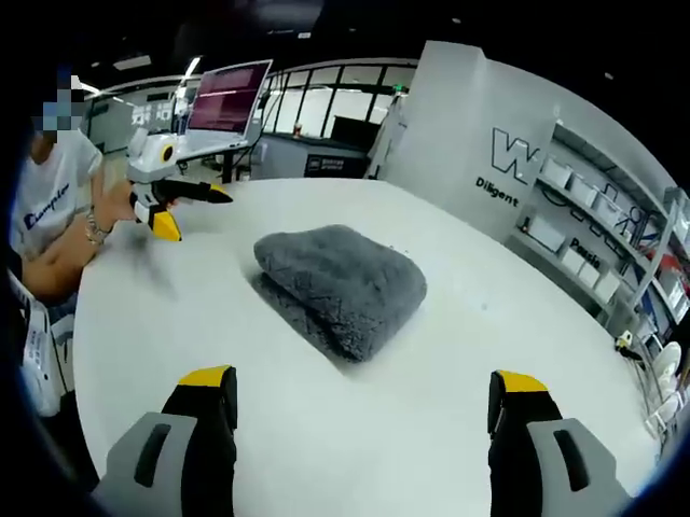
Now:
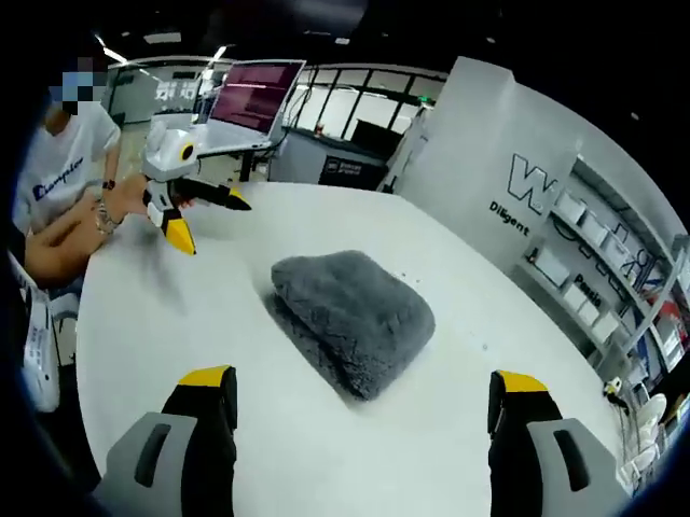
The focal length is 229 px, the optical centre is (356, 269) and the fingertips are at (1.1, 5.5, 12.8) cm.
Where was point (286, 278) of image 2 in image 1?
[268, 251]
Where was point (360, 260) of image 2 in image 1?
[344, 231]
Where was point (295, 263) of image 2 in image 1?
[277, 238]
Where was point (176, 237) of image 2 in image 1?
[162, 227]
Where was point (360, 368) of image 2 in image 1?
[348, 327]
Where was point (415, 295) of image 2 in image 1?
[403, 258]
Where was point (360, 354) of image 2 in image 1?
[346, 313]
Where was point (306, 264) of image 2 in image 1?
[288, 238]
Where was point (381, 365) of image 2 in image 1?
[370, 322]
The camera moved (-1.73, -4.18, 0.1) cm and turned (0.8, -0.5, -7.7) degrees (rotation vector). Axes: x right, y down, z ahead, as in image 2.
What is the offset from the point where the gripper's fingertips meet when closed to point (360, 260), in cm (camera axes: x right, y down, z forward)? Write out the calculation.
In image 1: (344, 231)
Lens distortion: small
Corrected for the turn = (344, 231) rotated by (-0.8, 0.5, 7.7) degrees = (351, 233)
Parallax in y = 233 - 260 = -27 px
Pixels from centre = 233 - 269 = -36 px
Depth = (focal length * move down - pixels from centre * move ahead) / parallax = (229 * (-4.18) - (-36) * 0.1) / (-27) = (-957.22 - (-3.6)) / (-27) = -953.62 / (-27) = 35.3 cm
Right of the camera = (x - centre x) * depth / focal length = (360 - 356) * 35.3 / 229 = 0.6 cm
Down from the camera = (y - centre y) * depth / focal length = (260 - 269) * 35.3 / 229 = -1.4 cm
From the fingertips = (right, down, depth) - fingertips = (0.6, -1.4, 35.3) - (1.1, 5.5, 12.8) = (-0.5, -6.9, 22.5) cm
Would closing now pinch that exact spot? no
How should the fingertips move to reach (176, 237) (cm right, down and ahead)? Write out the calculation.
In image 1: (162, 227)
Lens distortion: too large to triangulate
Depth: about 19.0 cm
Right of the camera: about -19.6 cm
Down from the camera: about -3.5 cm
From the fingertips = (right, down, depth) - fingertips = (-19.6, -3.5, 19.0) - (1.1, 5.5, 12.8) = (-20.7, -9.0, 6.2) cm
Would closing now pinch that exact spot? no
